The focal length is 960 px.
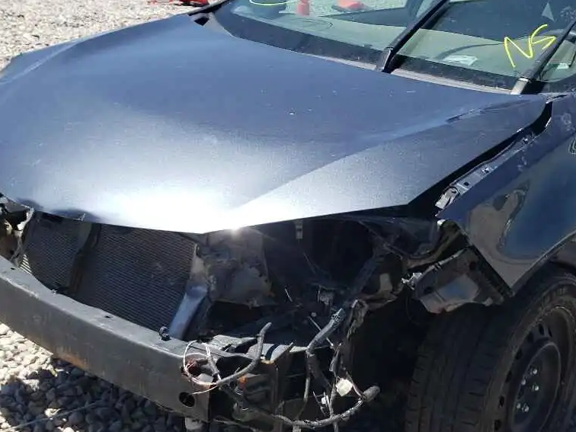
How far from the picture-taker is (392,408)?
3.39 metres

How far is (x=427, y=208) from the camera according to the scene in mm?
2511

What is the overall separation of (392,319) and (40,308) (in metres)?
0.99

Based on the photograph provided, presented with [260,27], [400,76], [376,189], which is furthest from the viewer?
[260,27]

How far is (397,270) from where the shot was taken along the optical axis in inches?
102

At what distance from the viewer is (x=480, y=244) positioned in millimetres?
2517

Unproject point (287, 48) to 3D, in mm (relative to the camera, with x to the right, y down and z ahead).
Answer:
(1, -615, 3542)

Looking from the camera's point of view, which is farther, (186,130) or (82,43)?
(82,43)

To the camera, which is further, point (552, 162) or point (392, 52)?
point (392, 52)

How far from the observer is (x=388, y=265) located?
8.48ft

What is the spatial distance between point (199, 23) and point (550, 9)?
1473mm

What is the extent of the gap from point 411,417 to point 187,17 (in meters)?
2.12

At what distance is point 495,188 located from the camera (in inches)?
101

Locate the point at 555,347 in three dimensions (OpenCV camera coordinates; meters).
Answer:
(0.84, 0.42, 2.98)

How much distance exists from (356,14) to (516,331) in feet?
5.37

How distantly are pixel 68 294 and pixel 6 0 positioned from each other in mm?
9427

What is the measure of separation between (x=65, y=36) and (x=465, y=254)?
7.75m

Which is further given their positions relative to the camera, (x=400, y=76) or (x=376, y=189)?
(x=400, y=76)

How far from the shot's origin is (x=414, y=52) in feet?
11.1

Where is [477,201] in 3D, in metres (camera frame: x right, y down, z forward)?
(0.50, -0.04, 2.50)

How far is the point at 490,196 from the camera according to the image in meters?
2.53

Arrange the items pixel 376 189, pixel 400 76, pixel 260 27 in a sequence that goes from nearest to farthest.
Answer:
pixel 376 189, pixel 400 76, pixel 260 27

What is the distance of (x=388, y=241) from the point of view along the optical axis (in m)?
2.55
